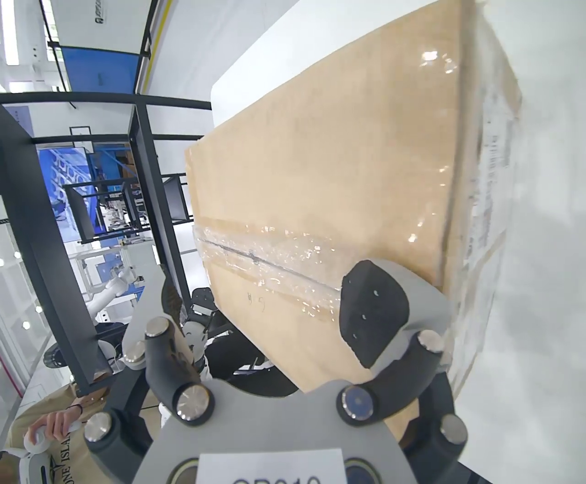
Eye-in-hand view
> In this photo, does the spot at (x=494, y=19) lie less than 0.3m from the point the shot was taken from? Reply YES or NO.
YES.
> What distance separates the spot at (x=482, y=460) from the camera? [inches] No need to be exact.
About 9in.
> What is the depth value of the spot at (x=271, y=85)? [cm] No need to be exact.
About 38cm.
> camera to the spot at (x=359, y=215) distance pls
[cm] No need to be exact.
About 11cm.
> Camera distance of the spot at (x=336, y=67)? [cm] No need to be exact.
About 10cm.
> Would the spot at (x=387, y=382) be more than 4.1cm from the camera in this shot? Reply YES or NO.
YES.
